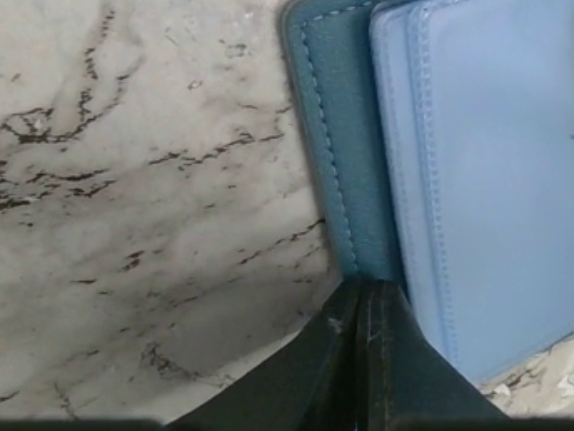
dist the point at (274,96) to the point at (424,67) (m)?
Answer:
Just about 0.026 m.
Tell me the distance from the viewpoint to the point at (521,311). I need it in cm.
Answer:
Somewhere near 16.1 cm.
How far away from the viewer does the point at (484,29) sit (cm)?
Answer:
12.4 cm.
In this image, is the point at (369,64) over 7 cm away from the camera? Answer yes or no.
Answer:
yes
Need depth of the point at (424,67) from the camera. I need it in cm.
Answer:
Around 12.3 cm.
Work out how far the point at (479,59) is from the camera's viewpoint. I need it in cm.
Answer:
Approximately 12.6 cm.
